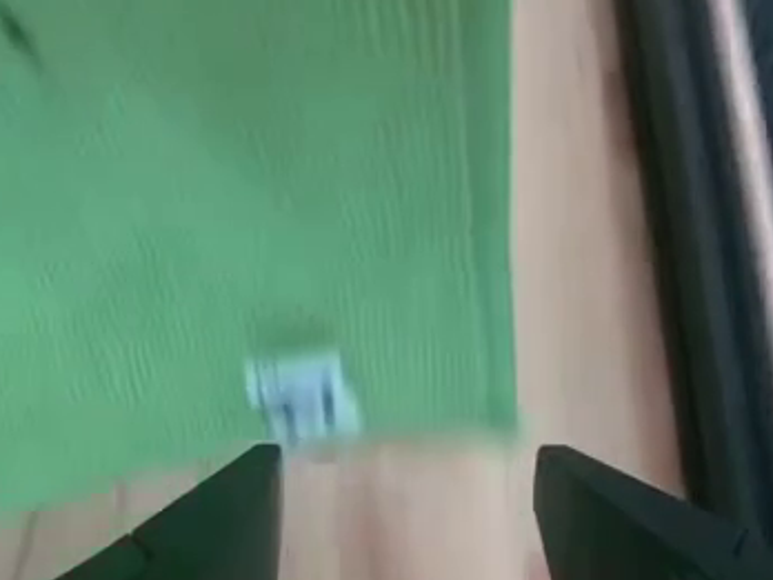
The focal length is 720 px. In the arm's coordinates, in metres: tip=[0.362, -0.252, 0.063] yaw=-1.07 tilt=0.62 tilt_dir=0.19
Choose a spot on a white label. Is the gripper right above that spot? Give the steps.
White label: pixel (294, 396)
Where the gripper would land: (323, 486)
Offset right in the picture ~ -0.009 m
Offset up in the picture ~ 0.022 m
Picture right, in the arm's axes = (cos(yaw), sin(yaw)) = (cos(-1.07), sin(-1.07)) = (0.480, -0.877)
Picture up, in the arm's axes = (-sin(yaw), cos(yaw)) = (0.877, 0.480)
Move = offset right * picture right + offset up * picture up = -0.009 * (0.480, -0.877) + 0.022 * (0.877, 0.480) = (0.015, 0.018) m
New position = tip + move = (0.362, -0.252) + (0.015, 0.018) = (0.377, -0.234) m
Length of the move = sqrt(0.015**2 + 0.018**2) = 0.023 m
Lined up (within 0.02 m)? 0.023 >= 0.02, so no
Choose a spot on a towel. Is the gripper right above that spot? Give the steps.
Towel: pixel (74, 187)
Where the gripper would land: (323, 486)
Offset right in the picture ~ -0.064 m
Offset up in the picture ~ 0.070 m
Picture right, in the arm's axes = (cos(yaw), sin(yaw)) = (cos(-1.07), sin(-1.07)) = (0.480, -0.877)
Picture up, in the arm's axes = (-sin(yaw), cos(yaw)) = (0.877, 0.480)
Move = offset right * picture right + offset up * picture up = -0.064 * (0.480, -0.877) + 0.070 * (0.877, 0.480) = (0.031, 0.090) m
New position = tip + move = (0.362, -0.252) + (0.031, 0.090) = (0.393, -0.162) m
Length of the move = sqrt(0.031**2 + 0.090**2) = 0.095 m
Lined up (within 0.02 m)? 0.095 >= 0.02, so no
